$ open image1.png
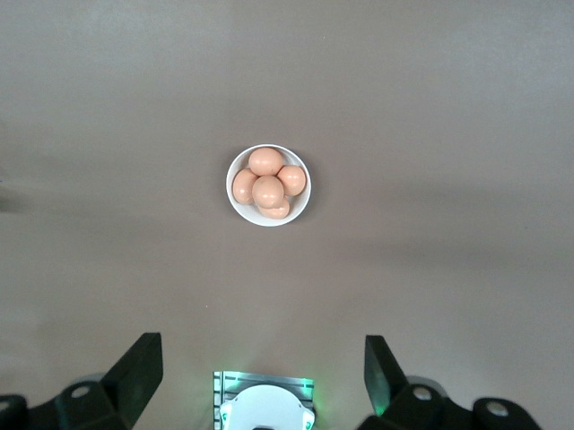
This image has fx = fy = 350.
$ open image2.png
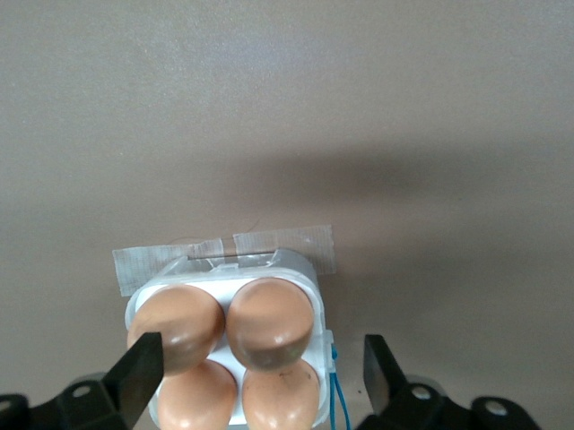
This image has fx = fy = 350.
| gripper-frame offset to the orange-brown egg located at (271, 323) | 0.3cm right; 1.3cm up; 0.6cm back. |
